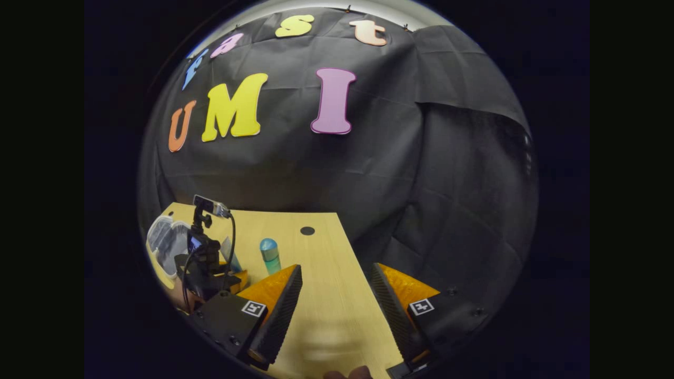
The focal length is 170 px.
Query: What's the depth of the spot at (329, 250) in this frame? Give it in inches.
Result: about 21.9 inches
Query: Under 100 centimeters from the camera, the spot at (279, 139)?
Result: yes
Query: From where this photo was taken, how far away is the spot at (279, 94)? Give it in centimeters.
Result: about 51.9 centimeters
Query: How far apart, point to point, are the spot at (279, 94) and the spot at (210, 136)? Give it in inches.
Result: about 14.0 inches
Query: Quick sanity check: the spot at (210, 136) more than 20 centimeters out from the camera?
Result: yes
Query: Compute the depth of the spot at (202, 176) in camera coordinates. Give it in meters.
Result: about 0.619 meters
